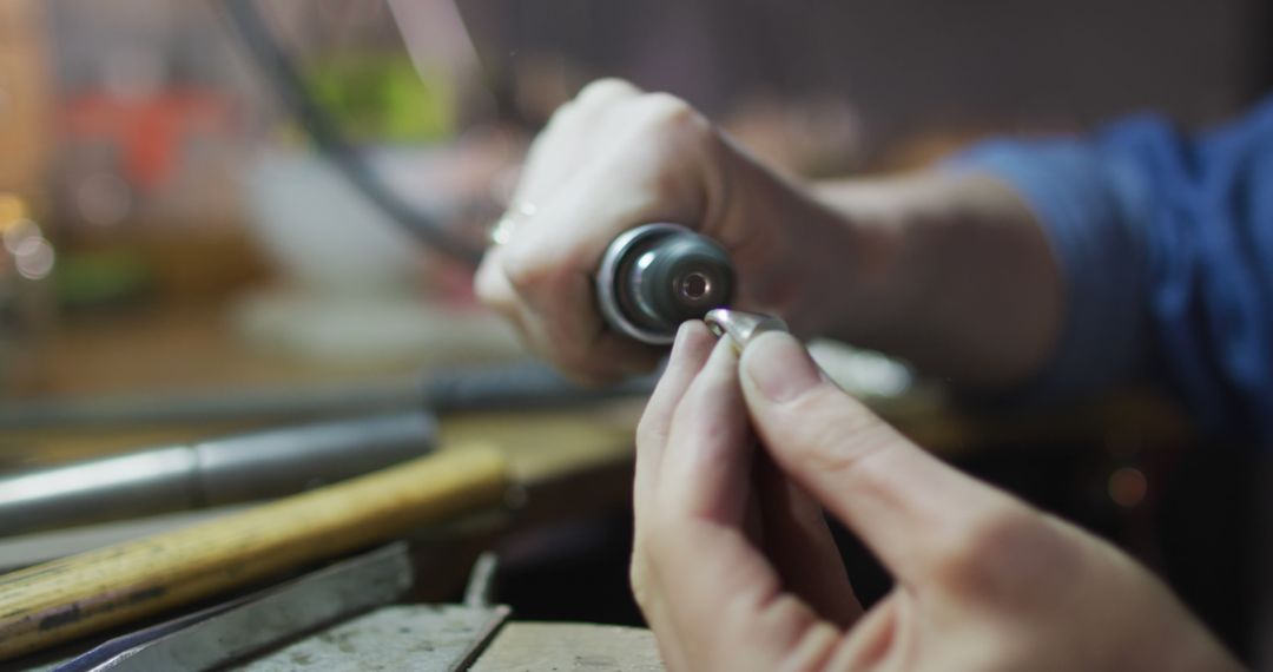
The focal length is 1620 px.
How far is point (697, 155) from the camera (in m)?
0.371
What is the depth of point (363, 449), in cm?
38.7
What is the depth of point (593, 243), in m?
0.350
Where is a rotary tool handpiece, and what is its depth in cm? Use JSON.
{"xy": [663, 281], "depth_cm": 31.4}
